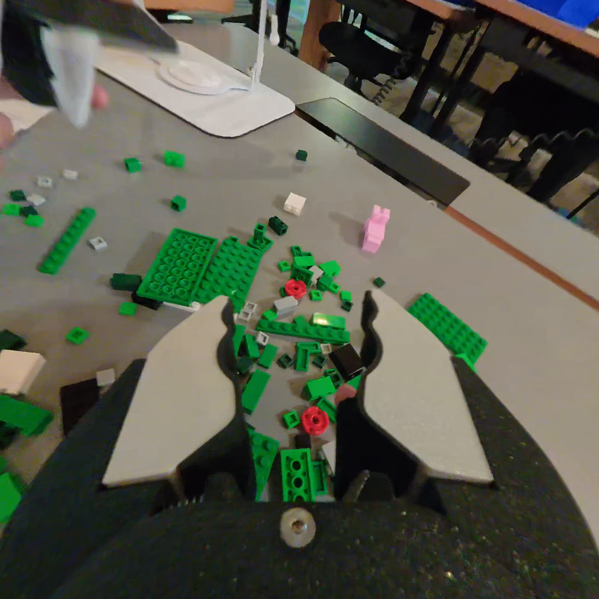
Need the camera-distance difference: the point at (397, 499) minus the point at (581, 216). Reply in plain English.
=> Just about -224.0 cm.
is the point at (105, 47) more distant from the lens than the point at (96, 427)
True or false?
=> True
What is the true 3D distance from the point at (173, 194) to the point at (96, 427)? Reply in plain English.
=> 24.1 cm
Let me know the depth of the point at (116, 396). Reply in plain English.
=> It's roughly 7.7 cm from the lens.
